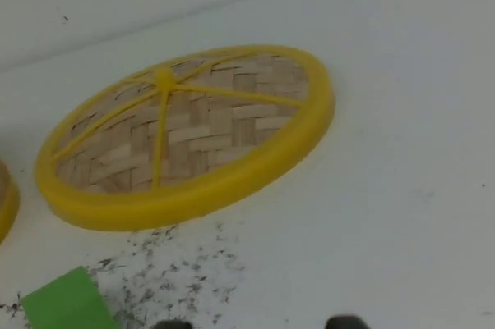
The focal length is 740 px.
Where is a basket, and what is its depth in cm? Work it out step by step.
Position in the image: (193, 132)
Endpoints: (44, 194), (329, 80)
Apparent size = sqrt((329 - 44)^2 + (194 - 80)^2) = 307 px
True size: about 20.9 cm
Distance = focal length * true size / apparent size = 740 * 20.9 / 307 = 50.4 cm
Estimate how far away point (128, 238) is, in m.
0.458
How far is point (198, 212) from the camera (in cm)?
45.2
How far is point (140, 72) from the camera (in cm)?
63.5
